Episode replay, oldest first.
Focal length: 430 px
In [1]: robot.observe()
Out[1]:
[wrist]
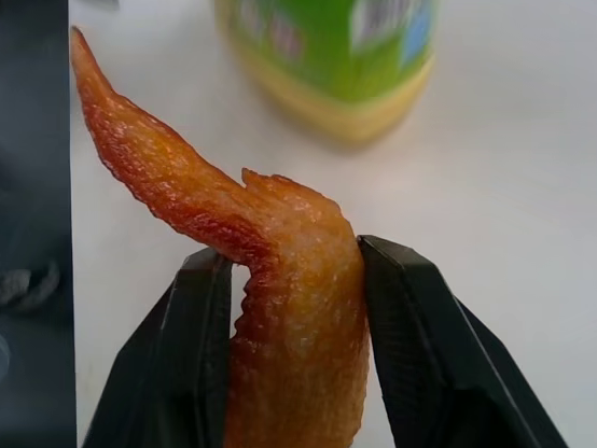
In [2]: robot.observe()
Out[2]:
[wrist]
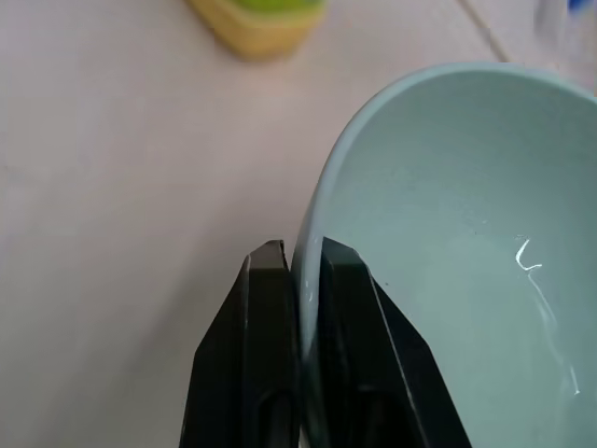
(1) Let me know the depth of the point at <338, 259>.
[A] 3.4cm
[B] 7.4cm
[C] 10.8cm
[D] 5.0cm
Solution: [B] 7.4cm
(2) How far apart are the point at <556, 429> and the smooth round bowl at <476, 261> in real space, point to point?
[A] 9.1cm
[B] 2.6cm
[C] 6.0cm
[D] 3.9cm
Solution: [C] 6.0cm
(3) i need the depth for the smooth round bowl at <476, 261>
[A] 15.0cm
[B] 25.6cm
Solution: [A] 15.0cm
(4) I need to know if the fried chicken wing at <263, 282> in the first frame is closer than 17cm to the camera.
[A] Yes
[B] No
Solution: [A] Yes
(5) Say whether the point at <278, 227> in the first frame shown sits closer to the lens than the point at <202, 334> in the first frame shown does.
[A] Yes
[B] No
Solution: [B] No
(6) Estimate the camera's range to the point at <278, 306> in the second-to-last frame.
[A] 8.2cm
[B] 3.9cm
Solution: [A] 8.2cm
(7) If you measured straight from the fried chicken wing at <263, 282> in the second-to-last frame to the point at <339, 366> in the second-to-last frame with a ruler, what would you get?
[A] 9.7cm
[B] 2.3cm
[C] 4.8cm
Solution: [B] 2.3cm
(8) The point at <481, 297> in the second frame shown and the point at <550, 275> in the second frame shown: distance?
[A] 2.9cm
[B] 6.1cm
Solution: [A] 2.9cm
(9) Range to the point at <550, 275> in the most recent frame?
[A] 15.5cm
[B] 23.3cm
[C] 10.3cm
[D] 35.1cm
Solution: [A] 15.5cm
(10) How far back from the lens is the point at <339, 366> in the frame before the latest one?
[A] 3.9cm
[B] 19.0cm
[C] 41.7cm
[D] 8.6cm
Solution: [D] 8.6cm
